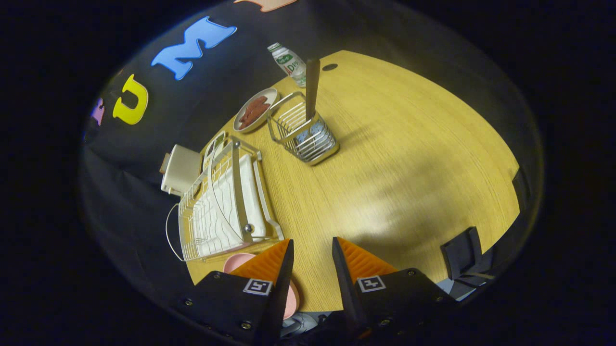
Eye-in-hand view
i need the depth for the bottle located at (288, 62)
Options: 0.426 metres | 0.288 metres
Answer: 0.288 metres
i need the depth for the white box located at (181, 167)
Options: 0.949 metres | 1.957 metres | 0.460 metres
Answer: 0.460 metres
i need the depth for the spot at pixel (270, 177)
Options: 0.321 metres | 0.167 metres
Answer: 0.321 metres
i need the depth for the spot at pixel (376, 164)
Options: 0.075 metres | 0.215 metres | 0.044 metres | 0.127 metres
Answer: 0.215 metres
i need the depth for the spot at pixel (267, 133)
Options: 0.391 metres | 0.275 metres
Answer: 0.391 metres
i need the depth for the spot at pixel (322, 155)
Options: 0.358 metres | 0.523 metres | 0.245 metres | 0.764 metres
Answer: 0.245 metres
